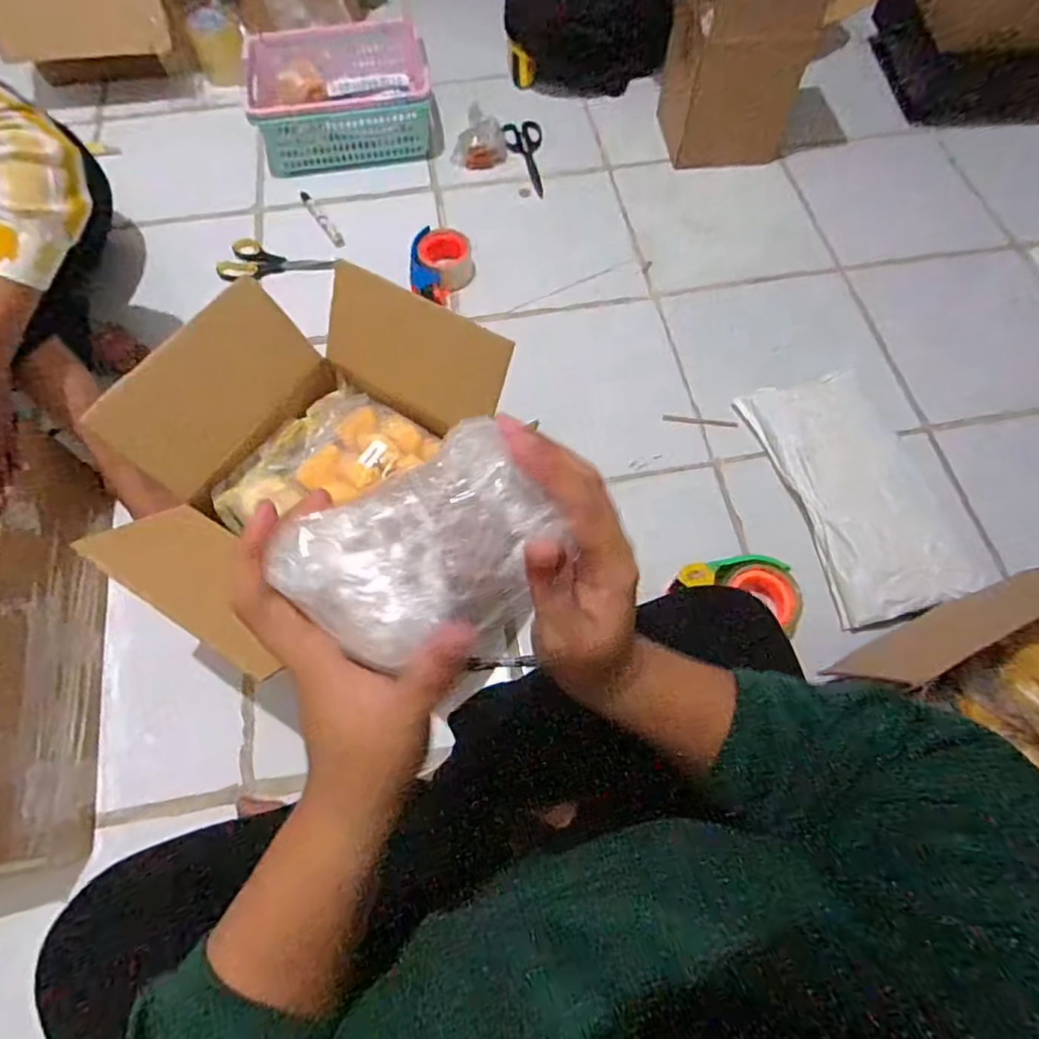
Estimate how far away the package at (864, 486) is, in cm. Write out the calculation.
Edge pixels: (810, 381), (926, 610)
True size ~ 32.7 cm
Size in pixels = sqrt((926 - 810)**2 + (610 - 381)**2) = 257 px
Focal length ~ 600 px
Distance = focal length * true size / size in pixels = 600 * 32.7 / 257 = 76.3 cm
